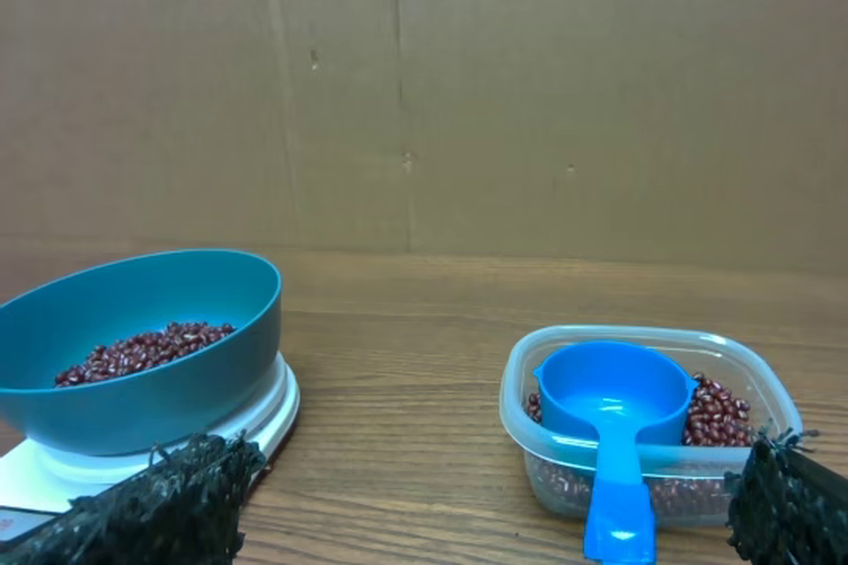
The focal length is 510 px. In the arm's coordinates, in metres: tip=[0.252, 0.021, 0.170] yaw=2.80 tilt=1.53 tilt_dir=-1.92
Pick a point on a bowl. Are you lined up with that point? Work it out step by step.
Bowl: at (116, 300)
Going straight down, the gripper lands: below the picture
Error right in the picture ~ -0.281 m
Error up in the picture ~ 0.255 m
Picture right, in the arm's axes = (cos(yaw), sin(yaw)) = (cos(2.80), sin(2.80)) = (-0.942, 0.335)
Picture up, in the arm's axes = (-sin(yaw), cos(yaw)) = (-0.335, -0.942)
Move = error right * picture right + error up * picture up = -0.281 * (-0.942, 0.335) + 0.255 * (-0.335, -0.942) = (0.179, -0.334) m
New position = tip + move = (0.252, 0.021) + (0.179, -0.334) = (0.431, -0.313) m
Length of the move = sqrt(0.179**2 + (-0.334)**2) = 0.379 m
Lined up (within 0.02 m)? 0.379 >= 0.02, so no
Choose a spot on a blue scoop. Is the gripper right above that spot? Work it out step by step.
Blue scoop: at (616, 386)
Going straight down, the gripper lands: below the picture
Error right in the picture ~ 0.079 m
Error up in the picture ~ 0.201 m
Picture right, in the arm's axes = (cos(yaw), sin(yaw)) = (cos(2.80), sin(2.80)) = (-0.942, 0.335)
Picture up, in the arm's axes = (-sin(yaw), cos(yaw)) = (-0.335, -0.942)
Move = error right * picture right + error up * picture up = 0.079 * (-0.942, 0.335) + 0.201 * (-0.335, -0.942) = (-0.142, -0.163) m
New position = tip + move = (0.252, 0.021) + (-0.142, -0.163) = (0.110, -0.142) m
Length of the move = sqrt((-0.142)**2 + (-0.163)**2) = 0.216 m
Lined up (within 0.02 m)? 0.216 >= 0.02, so no
